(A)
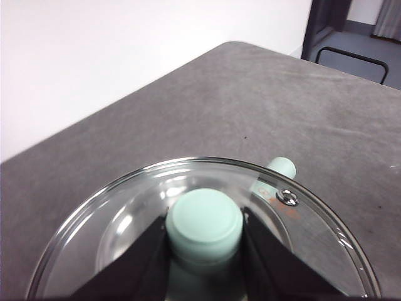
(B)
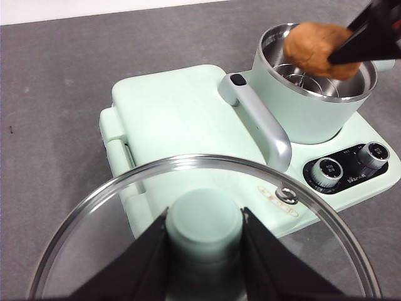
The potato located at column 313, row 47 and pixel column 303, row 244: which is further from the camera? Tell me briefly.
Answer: the potato located at column 313, row 47
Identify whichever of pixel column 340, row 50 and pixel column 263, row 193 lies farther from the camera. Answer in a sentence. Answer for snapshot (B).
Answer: That's pixel column 340, row 50.
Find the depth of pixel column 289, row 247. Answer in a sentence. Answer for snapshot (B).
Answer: It's roughly 17.3 centimetres from the lens.
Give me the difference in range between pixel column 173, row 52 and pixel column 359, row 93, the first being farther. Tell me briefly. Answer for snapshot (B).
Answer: Close to 19.4 centimetres.
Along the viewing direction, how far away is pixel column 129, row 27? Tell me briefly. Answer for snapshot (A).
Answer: 57.7 centimetres.
